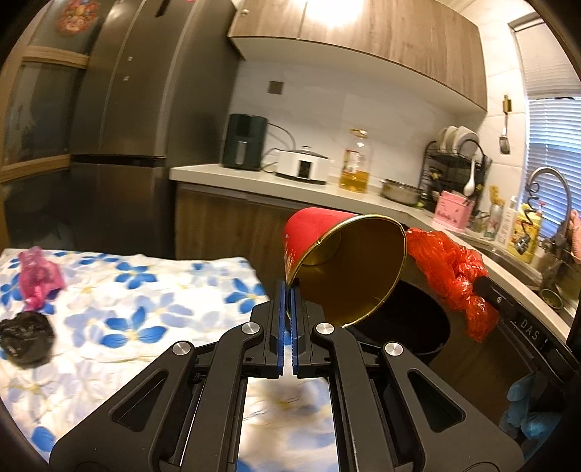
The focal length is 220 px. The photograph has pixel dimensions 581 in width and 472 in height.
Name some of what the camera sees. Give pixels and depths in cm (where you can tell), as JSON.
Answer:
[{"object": "black trash bin", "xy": [409, 326], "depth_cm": 37.8}, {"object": "grey fridge", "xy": [120, 119], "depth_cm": 63.5}, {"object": "black bag", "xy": [26, 334]}, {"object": "table", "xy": [151, 289], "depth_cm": 34.0}, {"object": "red paper cup", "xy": [344, 261], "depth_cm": 17.1}]

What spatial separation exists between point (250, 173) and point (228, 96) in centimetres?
62.4

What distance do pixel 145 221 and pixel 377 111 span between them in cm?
143.1

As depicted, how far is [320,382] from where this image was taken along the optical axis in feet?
0.841

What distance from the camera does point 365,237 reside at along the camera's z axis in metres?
0.153

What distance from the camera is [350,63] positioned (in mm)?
952

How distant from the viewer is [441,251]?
0.572 ft

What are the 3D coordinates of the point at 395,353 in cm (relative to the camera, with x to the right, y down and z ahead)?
(3.8, 4.3, 6.2)

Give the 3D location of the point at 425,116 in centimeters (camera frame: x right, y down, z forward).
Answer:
(93.9, -78.7, 114.6)

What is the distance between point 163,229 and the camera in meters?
0.858

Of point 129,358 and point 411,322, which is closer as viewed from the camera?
point 129,358

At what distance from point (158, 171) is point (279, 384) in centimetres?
82.3

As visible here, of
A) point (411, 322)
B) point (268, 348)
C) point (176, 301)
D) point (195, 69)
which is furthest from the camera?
point (195, 69)

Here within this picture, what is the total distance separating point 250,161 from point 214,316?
3.017 feet

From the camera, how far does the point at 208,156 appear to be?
114.8 cm

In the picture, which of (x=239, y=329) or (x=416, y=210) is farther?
(x=416, y=210)

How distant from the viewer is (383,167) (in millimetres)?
1294

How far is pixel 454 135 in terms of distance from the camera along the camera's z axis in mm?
878
